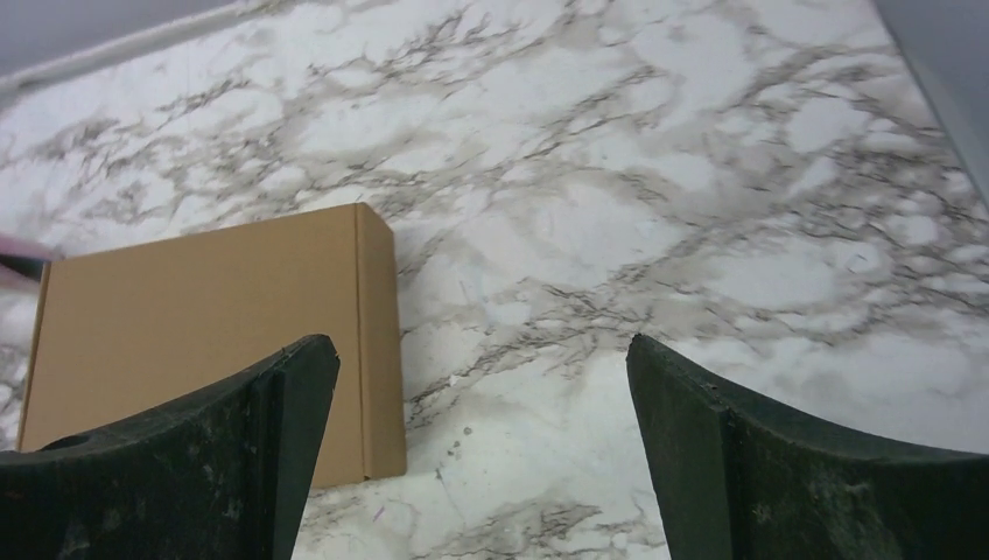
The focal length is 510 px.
the box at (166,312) lateral side relative to the gripper	Left.
fingertip plane to the box	12.9 cm.
